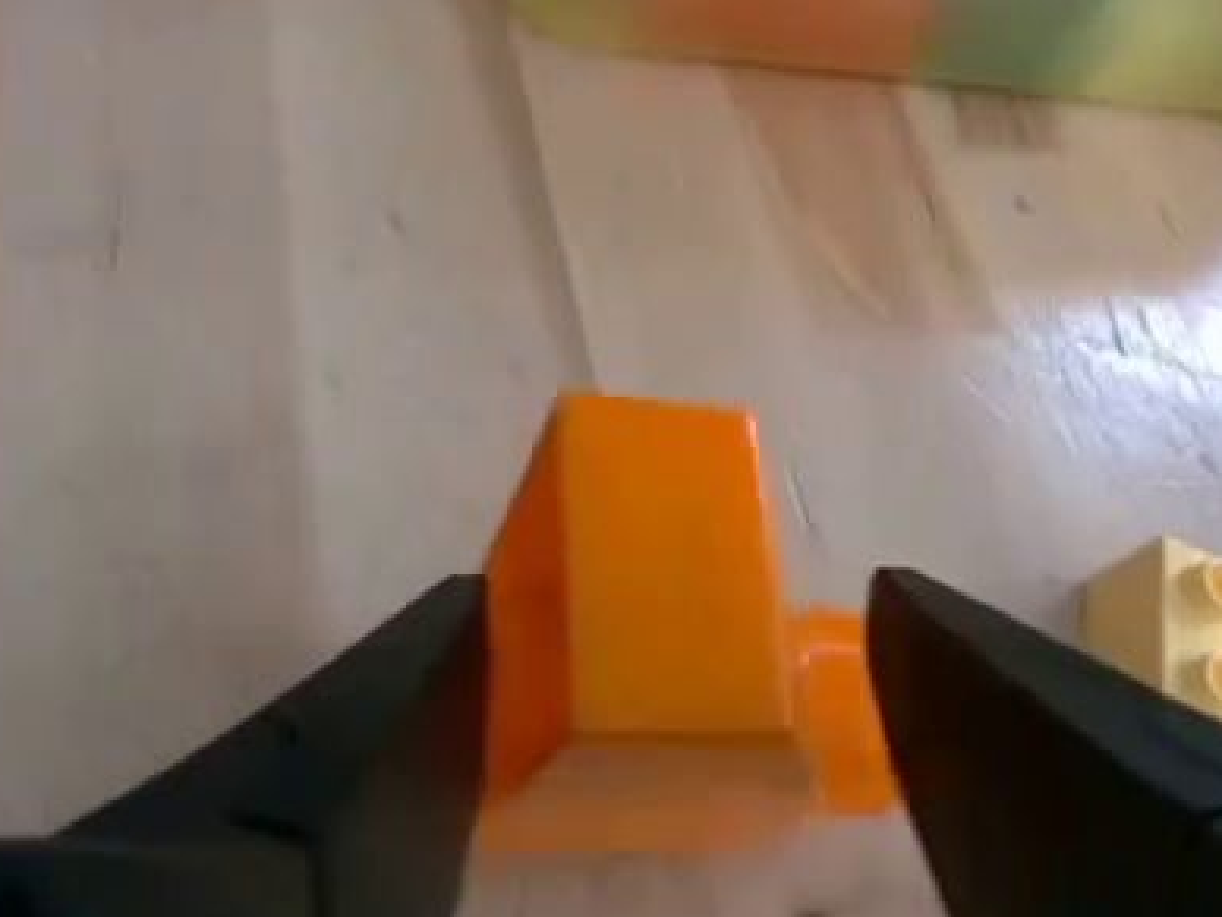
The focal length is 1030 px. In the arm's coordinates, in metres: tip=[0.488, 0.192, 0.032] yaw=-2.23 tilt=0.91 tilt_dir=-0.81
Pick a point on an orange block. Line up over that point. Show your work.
Orange block: at (634, 594)
Where the gripper would land: (702, 627)
Gap right in the image ≈ -0.013 m
Gap up in the image ≈ -0.008 m, after correcting for the viewing angle (in raw pixels, the point is above the landing spot)
Image right, in the arm's axes = (cos(yaw), sin(yaw)) = (cos(-2.23), sin(-2.23)) = (-0.612, -0.790)
Image up, in the arm's axes = (-sin(yaw), cos(yaw)) = (0.790, -0.612)
Move = gap right · image right + gap up · image up = -0.013 · (-0.612, -0.790) + (-0.008) · (0.790, -0.612) = (0.002, 0.015) m
Target = tip + move = (0.488, 0.192) + (0.002, 0.015) = (0.490, 0.207) m
Distance to move = √(0.002² + 0.015²) = 0.015 m
Already lined up (within 0.02 m)? 0.015 < 0.02, so yes
